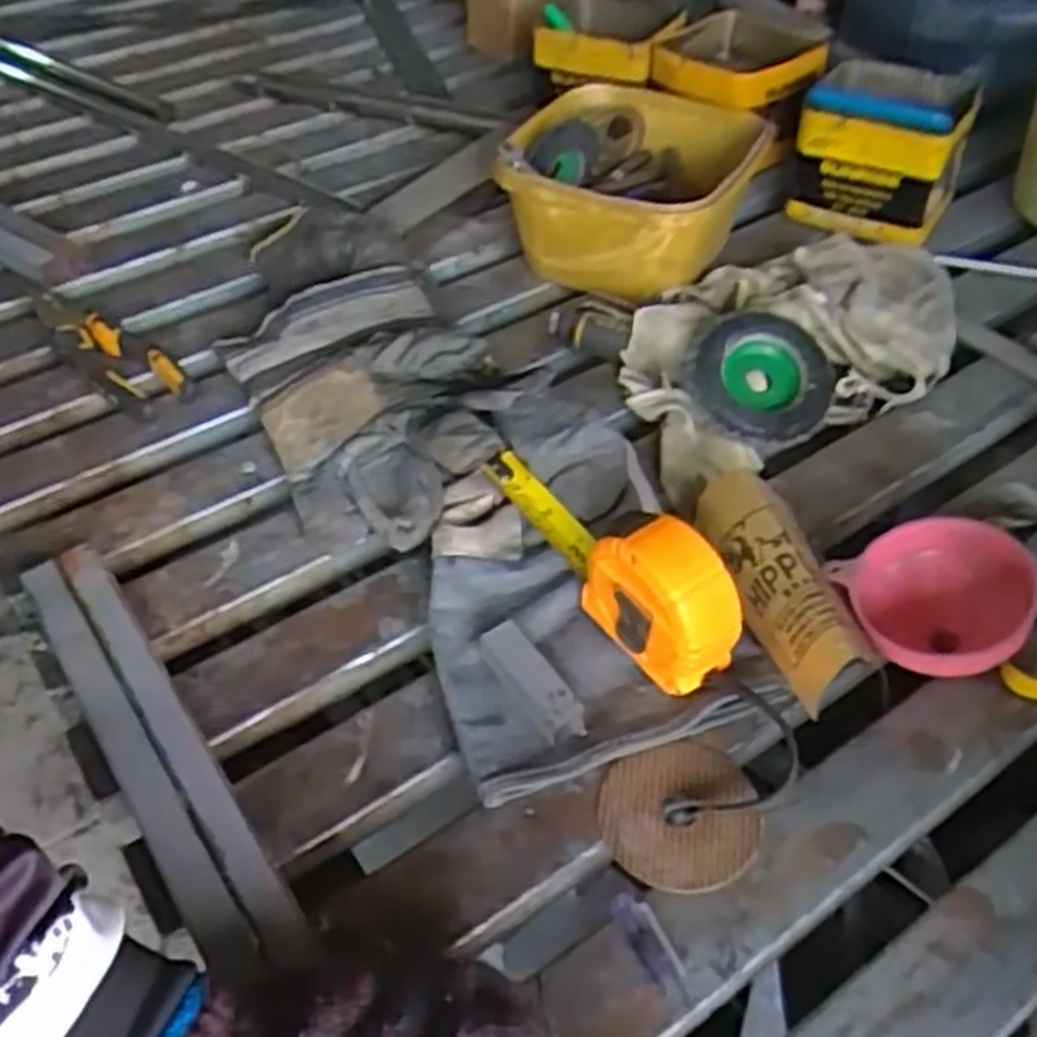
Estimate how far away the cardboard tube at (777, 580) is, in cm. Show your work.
Edge pixels: (714, 476), (834, 681)
True size ≈ 12.3 cm
Size in the image = √((834 − 714)² + (681 − 476)²) = 238 px
Focal length ≈ 1000 px
Distance = focal length × true size ÷ size in the image = 1000 × 12.3 ÷ 238 = 51.7 cm
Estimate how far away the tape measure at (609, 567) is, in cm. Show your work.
Edge pixels: (506, 450), (725, 668)
True size ≈ 16.0 cm
Size in the image = √((725 − 506)² + (668 − 450)²) = 309 px
Distance = focal length × true size ÷ size in the image = 1000 × 16.0 ÷ 309 = 51.8 cm
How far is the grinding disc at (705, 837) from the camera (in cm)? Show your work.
Edge pixels: (597, 817), (762, 817)
True size ≈ 7.5 cm
Size in the image = 762 − 597 = 165 px
Distance = focal length × true size ÷ size in the image = 1000 × 7.5 ÷ 165 = 45.5 cm
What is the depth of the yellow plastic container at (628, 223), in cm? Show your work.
Edge pixels: (497, 154), (768, 152)
True size ≈ 20.7 cm
Size in the image = √((768 − 497)² + (154 − 152)²) = 271 px
Distance = focal length × true size ÷ size in the image = 1000 × 20.7 ÷ 271 = 76.4 cm
